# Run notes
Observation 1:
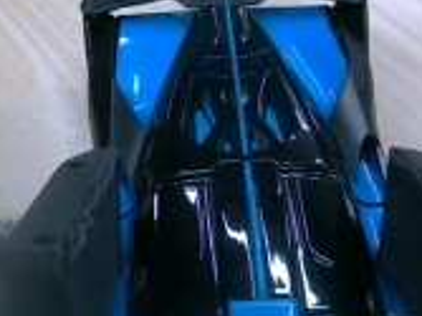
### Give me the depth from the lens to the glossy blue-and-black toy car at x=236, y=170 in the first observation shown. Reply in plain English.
The depth is 91 mm.

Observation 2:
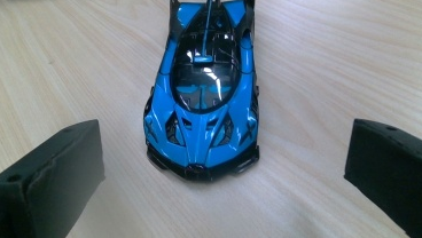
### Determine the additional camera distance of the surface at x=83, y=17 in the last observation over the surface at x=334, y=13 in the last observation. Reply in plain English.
About 33 mm further away.

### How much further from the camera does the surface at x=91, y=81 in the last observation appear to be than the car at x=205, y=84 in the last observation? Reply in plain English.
46 mm behind.

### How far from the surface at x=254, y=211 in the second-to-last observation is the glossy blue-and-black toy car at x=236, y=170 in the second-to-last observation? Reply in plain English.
Best guess: 8 mm.

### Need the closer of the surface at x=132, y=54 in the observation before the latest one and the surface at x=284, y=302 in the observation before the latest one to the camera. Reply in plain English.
The nearer one is the surface at x=284, y=302 in the observation before the latest one.

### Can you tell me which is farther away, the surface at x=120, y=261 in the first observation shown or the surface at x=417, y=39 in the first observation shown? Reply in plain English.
The surface at x=417, y=39 in the first observation shown is further away.

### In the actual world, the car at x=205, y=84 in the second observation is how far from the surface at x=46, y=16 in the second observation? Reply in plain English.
I'd say 226 mm.

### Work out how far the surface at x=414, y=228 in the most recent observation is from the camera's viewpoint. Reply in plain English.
Depth: 70 mm.

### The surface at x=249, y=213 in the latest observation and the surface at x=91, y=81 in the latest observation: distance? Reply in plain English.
It's about 156 mm.

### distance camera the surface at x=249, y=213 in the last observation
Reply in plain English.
It's roughly 132 mm from the lens.

